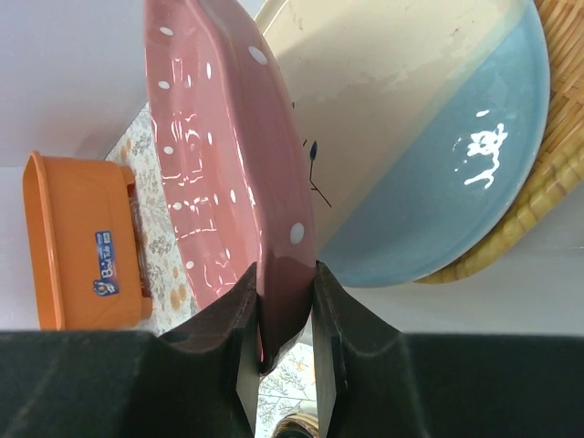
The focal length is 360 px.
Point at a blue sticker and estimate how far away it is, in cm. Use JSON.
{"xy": [106, 286], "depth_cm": 65.7}
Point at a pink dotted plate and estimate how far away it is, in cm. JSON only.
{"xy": [195, 105], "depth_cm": 22.1}
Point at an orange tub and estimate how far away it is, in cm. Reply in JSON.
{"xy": [84, 255], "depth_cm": 63.6}
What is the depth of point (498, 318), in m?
0.244
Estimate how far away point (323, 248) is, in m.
0.233
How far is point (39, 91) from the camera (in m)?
0.569
